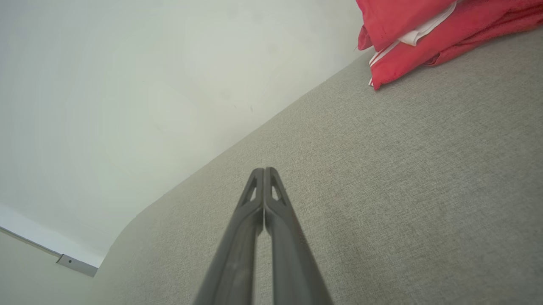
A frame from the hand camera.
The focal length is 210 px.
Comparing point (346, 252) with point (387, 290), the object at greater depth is point (346, 252).
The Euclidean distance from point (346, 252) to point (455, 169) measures 10.7 centimetres.
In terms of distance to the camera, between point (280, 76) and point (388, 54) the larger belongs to point (280, 76).
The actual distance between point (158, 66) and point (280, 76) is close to 33.3 centimetres.
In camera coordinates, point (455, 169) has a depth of 15.9 centimetres.
